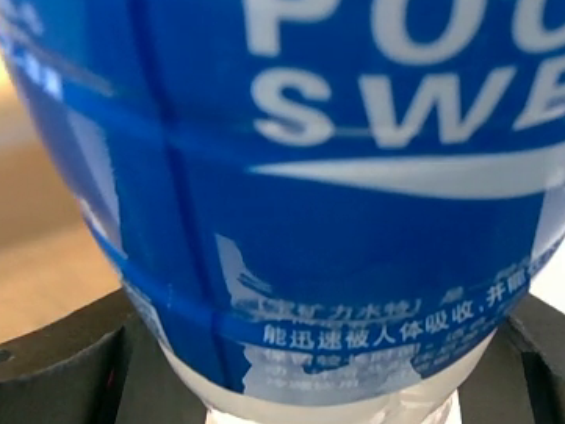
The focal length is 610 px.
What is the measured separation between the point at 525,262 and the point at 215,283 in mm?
36

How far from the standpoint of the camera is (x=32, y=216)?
1.478ft

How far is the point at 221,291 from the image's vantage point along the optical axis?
0.070 m

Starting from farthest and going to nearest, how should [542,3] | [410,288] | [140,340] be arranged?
[140,340] → [410,288] → [542,3]

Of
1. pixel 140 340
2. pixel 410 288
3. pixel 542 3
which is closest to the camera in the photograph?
pixel 542 3

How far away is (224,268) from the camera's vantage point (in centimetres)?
6.7

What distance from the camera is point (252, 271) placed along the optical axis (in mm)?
66

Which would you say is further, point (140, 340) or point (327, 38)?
point (140, 340)

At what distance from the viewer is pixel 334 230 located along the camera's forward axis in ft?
0.198

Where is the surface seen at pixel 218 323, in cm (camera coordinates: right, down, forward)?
(-0.7, 1.3, 7.5)

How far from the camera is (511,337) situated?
0.311 ft

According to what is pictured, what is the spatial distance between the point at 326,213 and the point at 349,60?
0.054 ft

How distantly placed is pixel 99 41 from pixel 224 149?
13 millimetres

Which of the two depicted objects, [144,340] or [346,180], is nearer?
[346,180]

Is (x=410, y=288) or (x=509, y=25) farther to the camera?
(x=410, y=288)

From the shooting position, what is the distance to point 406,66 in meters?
0.047

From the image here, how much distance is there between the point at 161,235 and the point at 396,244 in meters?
0.024

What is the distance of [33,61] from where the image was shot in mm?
57

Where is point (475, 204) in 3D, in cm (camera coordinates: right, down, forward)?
(1.9, -0.1, 5.9)

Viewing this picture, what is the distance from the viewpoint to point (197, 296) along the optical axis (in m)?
0.072

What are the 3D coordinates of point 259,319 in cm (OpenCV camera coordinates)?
(-0.3, 1.2, 7.3)

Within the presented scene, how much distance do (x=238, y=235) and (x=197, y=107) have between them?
15 millimetres
